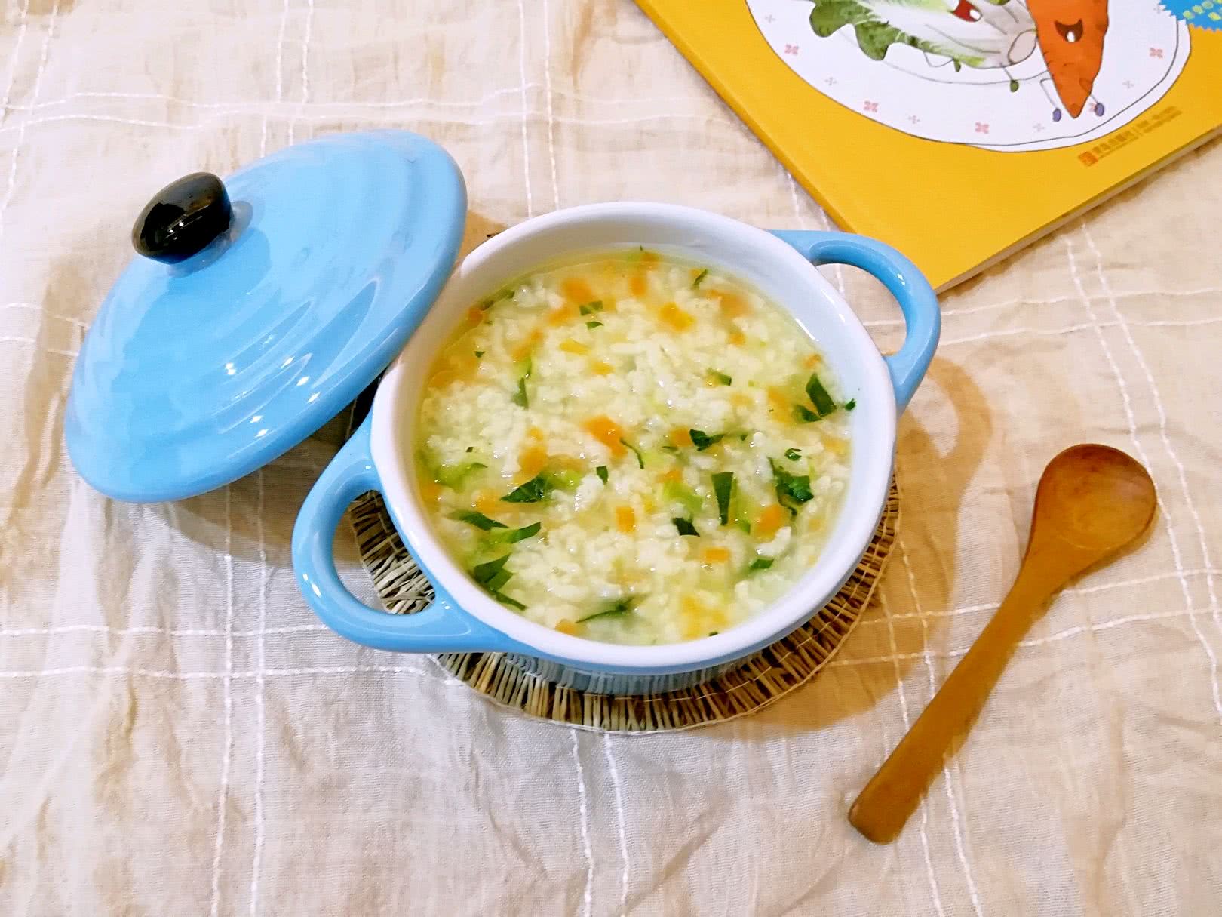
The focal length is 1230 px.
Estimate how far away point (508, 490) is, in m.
0.326
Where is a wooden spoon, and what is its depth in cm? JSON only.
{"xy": [1054, 555], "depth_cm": 35.4}
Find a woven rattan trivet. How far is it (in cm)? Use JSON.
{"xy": [633, 711], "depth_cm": 32.8}
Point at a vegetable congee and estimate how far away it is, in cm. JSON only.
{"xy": [632, 447], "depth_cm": 33.3}
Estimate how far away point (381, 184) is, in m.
0.327
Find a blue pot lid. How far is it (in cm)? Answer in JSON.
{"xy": [259, 311], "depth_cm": 31.3}
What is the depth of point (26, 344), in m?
0.374
